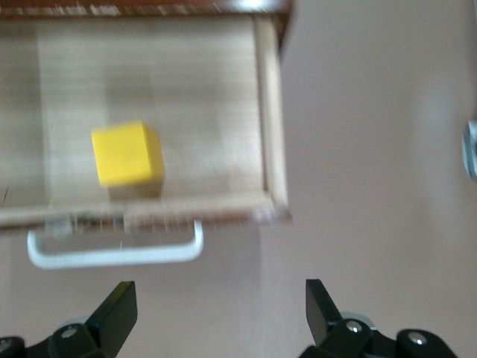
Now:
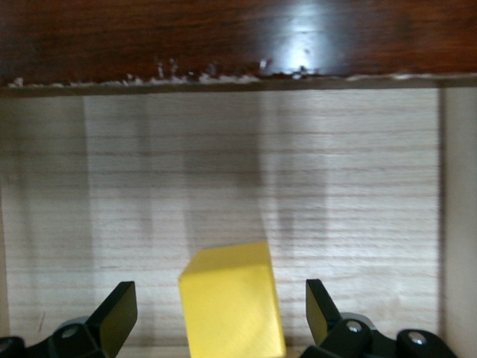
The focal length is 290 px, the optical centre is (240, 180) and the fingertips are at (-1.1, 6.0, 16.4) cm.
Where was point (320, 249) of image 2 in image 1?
[188, 134]
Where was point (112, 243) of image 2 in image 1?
[56, 135]
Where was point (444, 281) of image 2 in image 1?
[264, 155]
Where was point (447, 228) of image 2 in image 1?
[262, 123]
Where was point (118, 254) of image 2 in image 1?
[60, 143]
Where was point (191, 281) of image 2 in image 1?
[100, 136]
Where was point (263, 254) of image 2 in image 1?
[145, 124]
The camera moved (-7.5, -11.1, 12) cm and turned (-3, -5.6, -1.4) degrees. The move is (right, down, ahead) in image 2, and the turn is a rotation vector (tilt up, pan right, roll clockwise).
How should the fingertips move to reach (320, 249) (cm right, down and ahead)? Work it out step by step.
In image 1: (188, 134)
Lens distortion: small
With the camera's turn undone = (188, 134) rotated by (3, 5.6, 1.4) degrees = (218, 118)
Shift in y = 118 - 249 = -131 px
Pixels from centre = 118 - 180 = -62 px
Depth = (focal length × move down - pixels from centre × move ahead) / shift = (290 × (-11.1) - (-62) × 12) / (-131) = (-3219 - (-744)) / (-131) = -2475 / (-131) = 18.9 cm
Right of the camera = (x - centre x) × depth / focal length = (320 - 240) × 18.9 / 290 = 5.2 cm
Down from the camera = (y - centre y) × depth / focal length = (249 - 180) × 18.9 / 290 = 4.5 cm
From the fingertips = (right, down, depth) - fingertips = (5.2, 4.5, 18.9) - (-1.1, 6.0, 16.4) = (6.3, -1.5, 2.5) cm
Is that point where the fingertips would close? no
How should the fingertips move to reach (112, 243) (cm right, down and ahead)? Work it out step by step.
In image 1: (56, 135)
Lens distortion: small
With the camera's turn undone = (56, 135) rotated by (3, 5.6, 1.4) degrees = (93, 118)
Shift in y = 118 - 243 = -125 px
Pixels from centre = 118 - 180 = -62 px
Depth = (focal length × move down - pixels from centre × move ahead) / shift = (290 × (-11.1) - (-62) × 12) / (-125) = (-3219 - (-744)) / (-125) = -2475 / (-125) = 19.8 cm
Right of the camera = (x - centre x) × depth / focal length = (112 - 240) × 19.8 / 290 = -8.7 cm
Down from the camera = (y - centre y) × depth / focal length = (243 - 180) × 19.8 / 290 = 4.3 cm
From the fingertips = (right, down, depth) - fingertips = (-8.7, 4.3, 19.8) - (-1.1, 6.0, 16.4) = (-7.6, -1.7, 3.4) cm
Is that point where the fingertips would close? no
